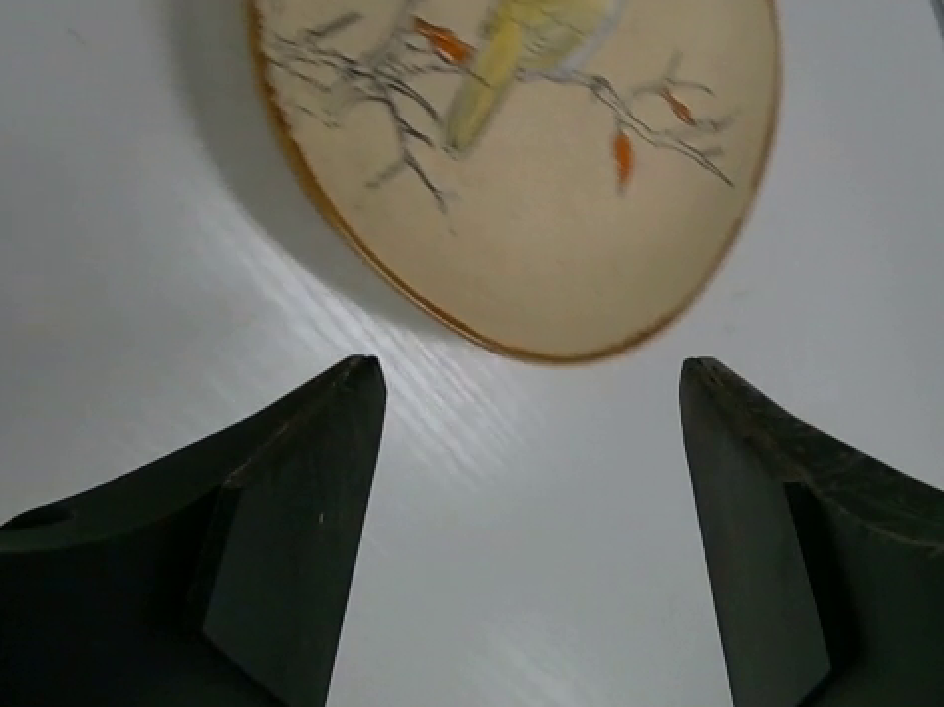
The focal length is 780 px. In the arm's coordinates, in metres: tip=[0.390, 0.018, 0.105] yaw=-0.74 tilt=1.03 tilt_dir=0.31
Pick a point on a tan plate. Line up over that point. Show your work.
Tan plate: pixel (516, 40)
Going straight down, the gripper lands at: (331, 332)
Offset right in the picture ≈ 0.056 m
Offset up in the picture ≈ 0.087 m
Picture right, in the arm's axes = (cos(yaw), sin(yaw)) = (cos(-0.74), sin(-0.74)) = (0.738, -0.674)
Picture up, in the arm's axes = (-sin(yaw), cos(yaw)) = (0.674, 0.738)
Move = offset right · picture right + offset up · picture up = 0.056 · (0.738, -0.674) + 0.087 · (0.674, 0.738) = (0.100, 0.026) m
Target = tip + move = (0.390, 0.018) + (0.100, 0.026) = (0.490, 0.044) m
Distance to move = √(0.100² + 0.026²) = 0.103 m
Lined up to begin with (within 0.02 m)? 0.103 ≥ 0.02, so no
